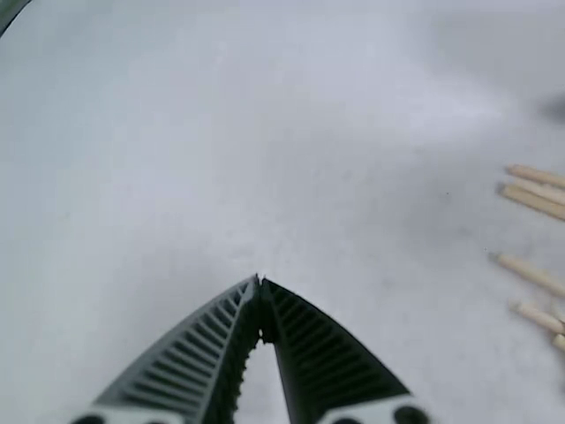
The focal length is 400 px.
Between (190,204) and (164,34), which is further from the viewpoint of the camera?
(164,34)

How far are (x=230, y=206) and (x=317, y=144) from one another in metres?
0.062

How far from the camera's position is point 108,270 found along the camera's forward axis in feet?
0.730

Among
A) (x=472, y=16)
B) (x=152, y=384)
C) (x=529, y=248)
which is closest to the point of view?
(x=152, y=384)

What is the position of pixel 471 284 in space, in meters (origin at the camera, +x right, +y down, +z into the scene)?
(0.089, 0.035, 0.181)

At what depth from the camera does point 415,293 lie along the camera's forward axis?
18.4 cm

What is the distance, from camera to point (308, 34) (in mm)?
278

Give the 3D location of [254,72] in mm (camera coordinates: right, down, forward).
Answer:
(-12, -91, 271)

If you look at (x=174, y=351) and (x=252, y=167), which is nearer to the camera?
(x=174, y=351)

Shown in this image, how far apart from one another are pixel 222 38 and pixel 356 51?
0.099 meters

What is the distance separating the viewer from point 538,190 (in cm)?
19.2

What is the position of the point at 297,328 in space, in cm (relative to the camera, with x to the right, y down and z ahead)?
(0.6, 3.2, 10.8)

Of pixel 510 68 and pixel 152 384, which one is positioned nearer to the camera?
pixel 152 384

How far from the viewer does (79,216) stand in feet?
0.803

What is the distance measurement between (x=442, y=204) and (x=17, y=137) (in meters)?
0.287

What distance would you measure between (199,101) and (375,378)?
0.223 meters

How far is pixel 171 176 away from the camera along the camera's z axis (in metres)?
0.245

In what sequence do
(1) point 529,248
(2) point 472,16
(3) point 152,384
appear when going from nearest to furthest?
1. (3) point 152,384
2. (1) point 529,248
3. (2) point 472,16

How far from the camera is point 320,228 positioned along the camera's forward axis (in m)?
0.209

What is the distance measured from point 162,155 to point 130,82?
76mm

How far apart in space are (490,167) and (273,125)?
121 millimetres

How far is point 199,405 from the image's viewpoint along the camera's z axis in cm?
8.3

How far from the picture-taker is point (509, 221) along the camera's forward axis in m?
0.189
